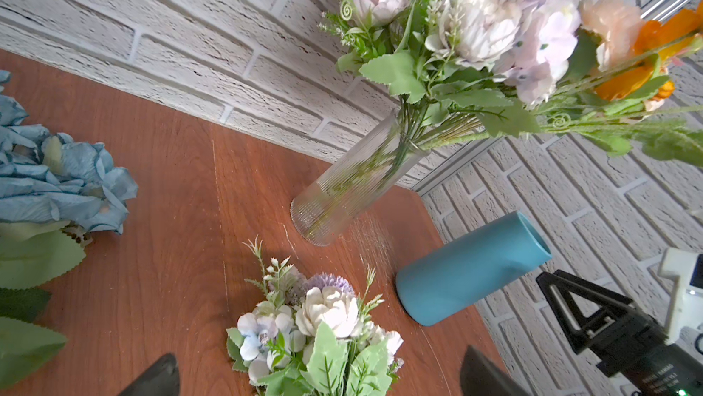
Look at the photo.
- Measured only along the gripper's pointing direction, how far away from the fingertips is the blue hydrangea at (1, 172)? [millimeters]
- roughly 97 mm
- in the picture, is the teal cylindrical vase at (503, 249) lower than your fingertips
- no
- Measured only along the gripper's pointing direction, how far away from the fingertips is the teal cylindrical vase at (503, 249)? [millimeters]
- roughly 256 mm
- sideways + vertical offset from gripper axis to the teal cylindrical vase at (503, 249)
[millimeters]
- right 252 mm, down 142 mm
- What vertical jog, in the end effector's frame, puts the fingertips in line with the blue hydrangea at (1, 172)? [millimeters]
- up 28 mm
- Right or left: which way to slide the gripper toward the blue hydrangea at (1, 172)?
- left
